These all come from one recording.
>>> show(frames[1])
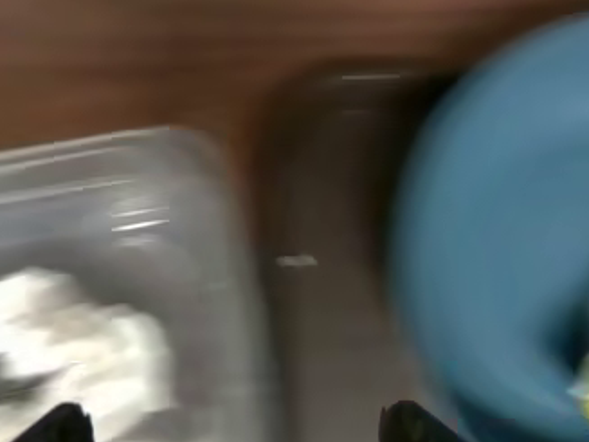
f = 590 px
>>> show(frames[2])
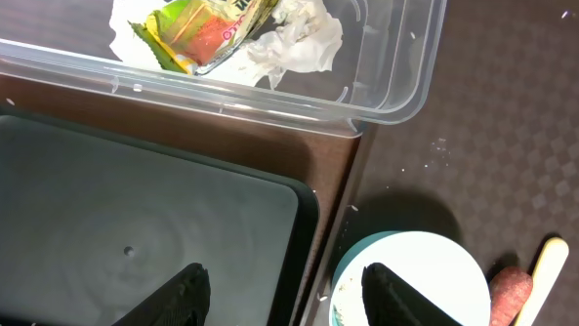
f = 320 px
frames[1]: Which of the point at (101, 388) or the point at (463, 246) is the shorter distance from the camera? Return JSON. {"estimate": "point at (101, 388)"}
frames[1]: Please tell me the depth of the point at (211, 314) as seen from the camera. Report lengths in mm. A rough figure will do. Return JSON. {"estimate_mm": 252}
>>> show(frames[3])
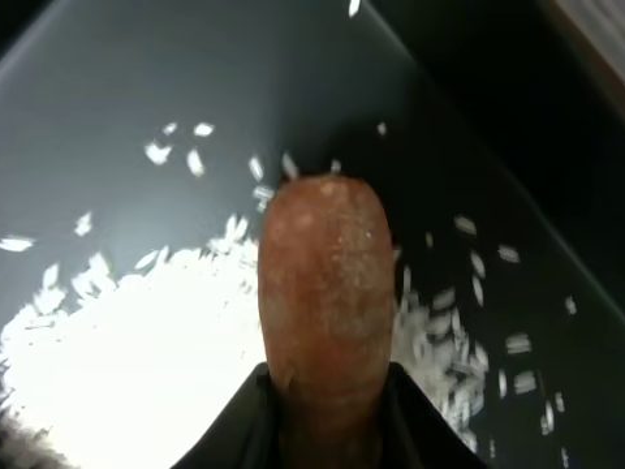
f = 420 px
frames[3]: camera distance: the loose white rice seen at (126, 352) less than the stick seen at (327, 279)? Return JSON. {"estimate": false}
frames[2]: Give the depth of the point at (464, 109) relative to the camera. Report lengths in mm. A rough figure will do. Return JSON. {"estimate_mm": 276}
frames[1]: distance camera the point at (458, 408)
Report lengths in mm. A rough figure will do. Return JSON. {"estimate_mm": 247}
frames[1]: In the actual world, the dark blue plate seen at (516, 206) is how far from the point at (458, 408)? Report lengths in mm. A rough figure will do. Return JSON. {"estimate_mm": 93}
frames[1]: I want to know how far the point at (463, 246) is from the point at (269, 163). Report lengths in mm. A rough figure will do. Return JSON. {"estimate_mm": 93}
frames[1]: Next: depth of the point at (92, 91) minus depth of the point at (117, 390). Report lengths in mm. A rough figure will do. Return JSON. {"estimate_mm": 51}
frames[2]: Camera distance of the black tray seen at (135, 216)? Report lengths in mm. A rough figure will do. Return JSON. {"estimate_mm": 253}
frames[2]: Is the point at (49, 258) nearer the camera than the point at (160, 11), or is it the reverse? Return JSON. {"estimate": "point at (160, 11)"}
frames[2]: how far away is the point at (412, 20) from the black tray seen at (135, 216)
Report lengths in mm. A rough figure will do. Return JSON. {"estimate_mm": 242}
